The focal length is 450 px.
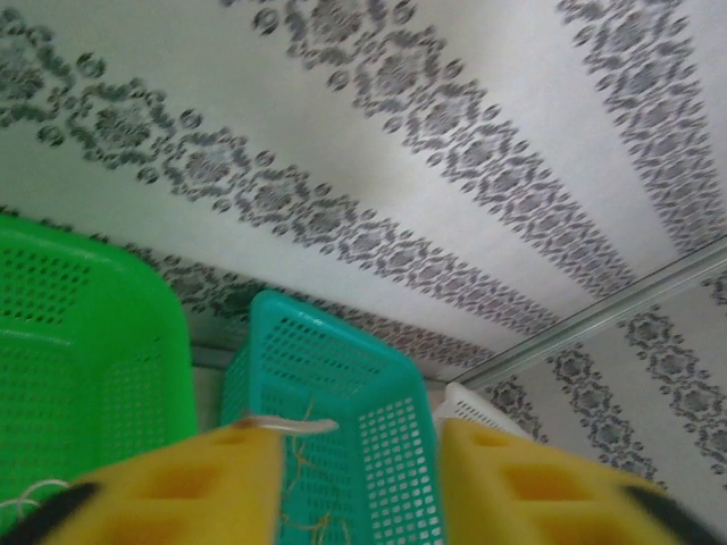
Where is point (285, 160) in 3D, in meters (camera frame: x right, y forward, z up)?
(-0.052, 0.333, 0.086)

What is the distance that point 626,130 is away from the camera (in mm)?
412

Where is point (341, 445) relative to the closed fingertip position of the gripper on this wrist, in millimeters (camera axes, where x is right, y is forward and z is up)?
(-19, 455, -174)

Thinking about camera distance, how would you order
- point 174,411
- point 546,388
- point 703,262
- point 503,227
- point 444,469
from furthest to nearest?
point 546,388, point 703,262, point 503,227, point 174,411, point 444,469

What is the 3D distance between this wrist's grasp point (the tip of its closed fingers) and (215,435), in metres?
0.030

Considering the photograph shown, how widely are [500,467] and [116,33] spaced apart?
270 millimetres

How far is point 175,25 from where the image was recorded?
0.236m

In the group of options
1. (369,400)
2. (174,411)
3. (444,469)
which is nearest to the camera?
(444,469)

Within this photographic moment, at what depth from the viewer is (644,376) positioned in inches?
28.05

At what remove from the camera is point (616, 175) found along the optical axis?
46.8 cm

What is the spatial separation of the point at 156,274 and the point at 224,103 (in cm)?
15.8

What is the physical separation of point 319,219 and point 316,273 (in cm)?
8.2

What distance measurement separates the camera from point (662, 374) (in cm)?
69.7

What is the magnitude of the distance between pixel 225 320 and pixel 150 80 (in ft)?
0.929

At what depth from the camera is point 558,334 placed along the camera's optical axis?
2.605ft

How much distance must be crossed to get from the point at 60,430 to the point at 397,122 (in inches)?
13.47

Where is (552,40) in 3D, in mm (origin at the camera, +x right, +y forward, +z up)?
(138, 310, 165)

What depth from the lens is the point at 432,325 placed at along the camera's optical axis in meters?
0.658

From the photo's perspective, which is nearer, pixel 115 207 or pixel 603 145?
pixel 115 207

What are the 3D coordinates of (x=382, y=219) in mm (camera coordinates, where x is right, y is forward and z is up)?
(25, 423, 53)

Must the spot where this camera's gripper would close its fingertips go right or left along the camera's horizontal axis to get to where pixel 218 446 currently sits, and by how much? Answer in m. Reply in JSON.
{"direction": "left", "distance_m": 0.024}

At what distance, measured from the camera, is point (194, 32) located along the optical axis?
0.242m

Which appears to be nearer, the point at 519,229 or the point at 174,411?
the point at 174,411

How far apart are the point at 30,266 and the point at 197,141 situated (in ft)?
0.496

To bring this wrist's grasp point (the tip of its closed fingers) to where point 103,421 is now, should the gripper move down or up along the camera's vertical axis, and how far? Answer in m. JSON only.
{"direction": "down", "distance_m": 0.079}

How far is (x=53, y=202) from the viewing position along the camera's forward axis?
0.305m

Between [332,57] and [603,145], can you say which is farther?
[603,145]
